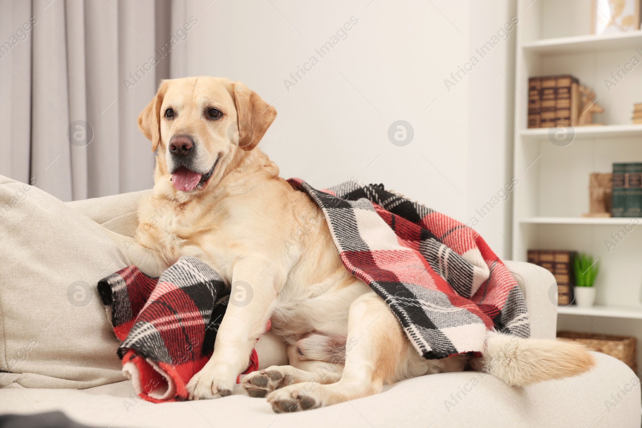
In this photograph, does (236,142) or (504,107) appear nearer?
(236,142)

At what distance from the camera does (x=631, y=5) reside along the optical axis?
2701 millimetres

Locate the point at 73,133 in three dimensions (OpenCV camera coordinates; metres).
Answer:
(-1.04, -0.34, 2.08)

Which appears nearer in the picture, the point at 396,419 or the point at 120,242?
the point at 396,419

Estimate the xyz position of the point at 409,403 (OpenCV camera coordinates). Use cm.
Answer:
(15, 32, 84)

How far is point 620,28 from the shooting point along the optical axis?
9.00 ft

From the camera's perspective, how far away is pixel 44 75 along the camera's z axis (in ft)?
6.42

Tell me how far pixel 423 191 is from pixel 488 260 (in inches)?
40.1

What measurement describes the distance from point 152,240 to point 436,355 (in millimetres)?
768

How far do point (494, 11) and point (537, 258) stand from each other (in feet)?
4.71

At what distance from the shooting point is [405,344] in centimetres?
107

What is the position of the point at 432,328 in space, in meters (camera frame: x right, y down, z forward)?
(0.24, 0.24, 1.05)

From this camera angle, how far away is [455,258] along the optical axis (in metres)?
1.37

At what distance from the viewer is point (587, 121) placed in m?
2.89

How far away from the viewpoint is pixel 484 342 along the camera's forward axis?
1.07 meters

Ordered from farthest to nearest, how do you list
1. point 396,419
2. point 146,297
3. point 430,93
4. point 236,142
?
point 430,93, point 236,142, point 146,297, point 396,419

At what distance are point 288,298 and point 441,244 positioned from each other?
1.56ft

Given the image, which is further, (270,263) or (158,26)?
(158,26)

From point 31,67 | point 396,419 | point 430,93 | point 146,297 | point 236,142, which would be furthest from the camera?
point 430,93

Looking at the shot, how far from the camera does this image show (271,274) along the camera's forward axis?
117cm

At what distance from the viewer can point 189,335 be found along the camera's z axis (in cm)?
96

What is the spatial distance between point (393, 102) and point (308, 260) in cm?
143

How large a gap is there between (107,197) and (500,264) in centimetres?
117
